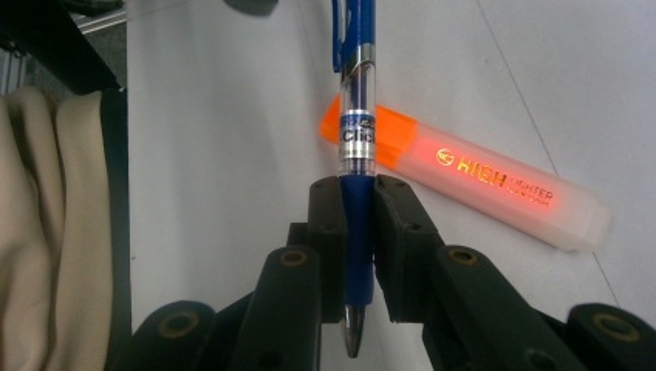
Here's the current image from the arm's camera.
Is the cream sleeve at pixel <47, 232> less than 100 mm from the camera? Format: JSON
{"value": false}
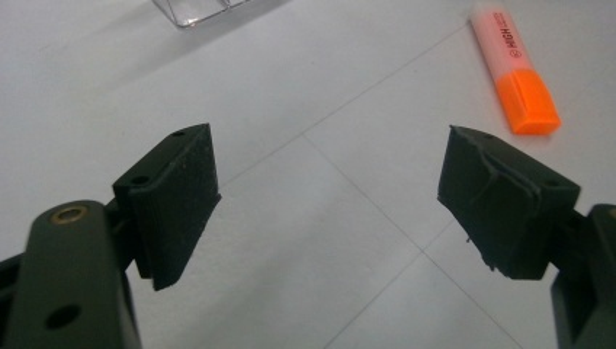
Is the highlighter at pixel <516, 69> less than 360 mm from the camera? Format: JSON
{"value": true}
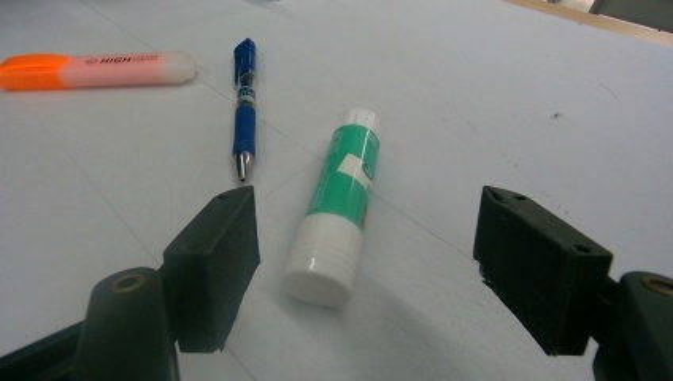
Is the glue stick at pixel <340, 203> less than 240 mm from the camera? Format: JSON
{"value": true}
